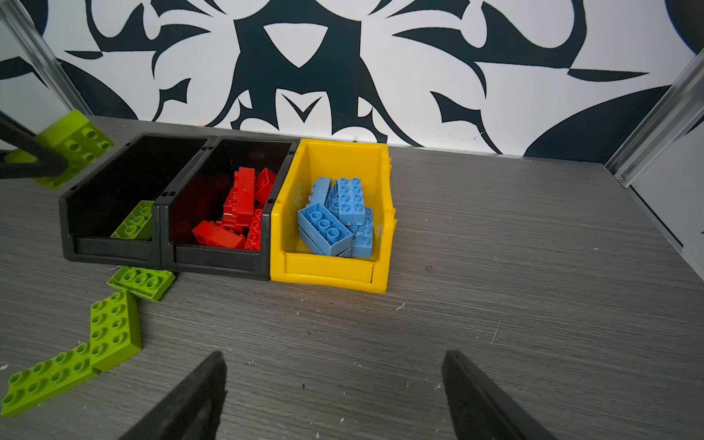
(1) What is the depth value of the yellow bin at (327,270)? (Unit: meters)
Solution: 0.249
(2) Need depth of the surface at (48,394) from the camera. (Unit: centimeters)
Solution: 20.5
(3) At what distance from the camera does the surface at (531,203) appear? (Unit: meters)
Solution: 0.373
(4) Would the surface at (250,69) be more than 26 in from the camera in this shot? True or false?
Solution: False.
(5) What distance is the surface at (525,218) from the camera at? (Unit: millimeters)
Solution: 353
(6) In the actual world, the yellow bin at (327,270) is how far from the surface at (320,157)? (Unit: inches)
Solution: 6.3
